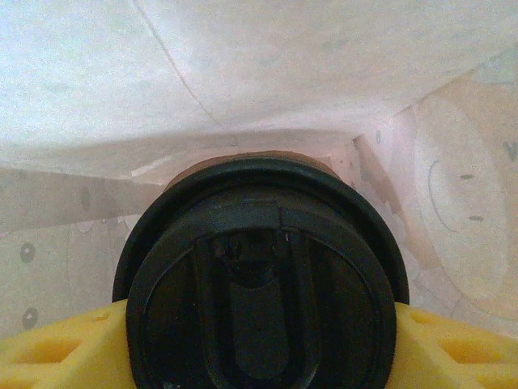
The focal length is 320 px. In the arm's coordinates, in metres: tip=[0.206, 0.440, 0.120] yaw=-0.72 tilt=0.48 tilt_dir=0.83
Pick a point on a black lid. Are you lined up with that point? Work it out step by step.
Black lid: pixel (259, 300)
Going straight down, the gripper lands at: (260, 318)
Offset right in the picture ≈ 0.000 m
Offset up in the picture ≈ 0.011 m
Picture right, in the arm's axes = (cos(yaw), sin(yaw)) = (cos(-0.72), sin(-0.72)) = (0.752, -0.659)
Picture up, in the arm's axes = (-sin(yaw), cos(yaw)) = (0.659, 0.752)
Move = offset right × picture right + offset up × picture up = 0.000 × (0.752, -0.659) + 0.011 × (0.659, 0.752) = (0.007, 0.008) m
New position = tip + move = (0.206, 0.440) + (0.007, 0.008) = (0.213, 0.448) m
Distance to move = √(0.007² + 0.008²) = 0.011 m
Lined up (within 0.02 m)? 0.011 < 0.02, so yes
